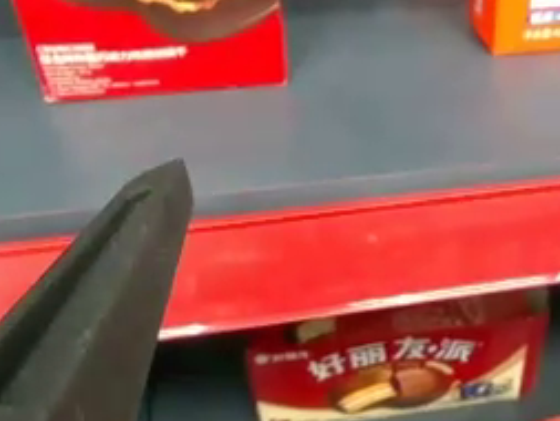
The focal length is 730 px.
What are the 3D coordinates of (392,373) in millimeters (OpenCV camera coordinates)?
(98, 140, 615)

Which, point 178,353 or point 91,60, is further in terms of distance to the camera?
point 178,353

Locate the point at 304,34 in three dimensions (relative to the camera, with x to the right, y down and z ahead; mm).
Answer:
(13, -83, 343)

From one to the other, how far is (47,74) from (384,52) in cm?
13.8

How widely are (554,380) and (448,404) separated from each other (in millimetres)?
106

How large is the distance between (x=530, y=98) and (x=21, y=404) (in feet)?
0.811

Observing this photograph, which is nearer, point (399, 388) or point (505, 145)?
point (505, 145)

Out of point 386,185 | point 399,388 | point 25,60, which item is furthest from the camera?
point 399,388

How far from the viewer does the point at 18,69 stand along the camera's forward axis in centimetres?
33.7

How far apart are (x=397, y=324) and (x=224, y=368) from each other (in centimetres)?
20.1

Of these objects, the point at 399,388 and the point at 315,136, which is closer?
the point at 315,136

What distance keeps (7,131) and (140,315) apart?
21.3 cm

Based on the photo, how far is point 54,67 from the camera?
30.2cm

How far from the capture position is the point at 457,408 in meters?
0.641

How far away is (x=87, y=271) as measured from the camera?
103 mm

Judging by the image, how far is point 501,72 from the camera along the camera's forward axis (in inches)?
11.84

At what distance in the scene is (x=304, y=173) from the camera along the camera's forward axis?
258mm

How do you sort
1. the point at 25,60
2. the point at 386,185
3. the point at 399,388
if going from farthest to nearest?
1. the point at 399,388
2. the point at 25,60
3. the point at 386,185

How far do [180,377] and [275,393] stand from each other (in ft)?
0.408

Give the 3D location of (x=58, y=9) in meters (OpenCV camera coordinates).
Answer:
(-0.079, -0.074, 0.287)

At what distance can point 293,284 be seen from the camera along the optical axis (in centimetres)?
26.1

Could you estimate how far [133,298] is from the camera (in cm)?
10.4

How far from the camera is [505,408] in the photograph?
24.93 inches
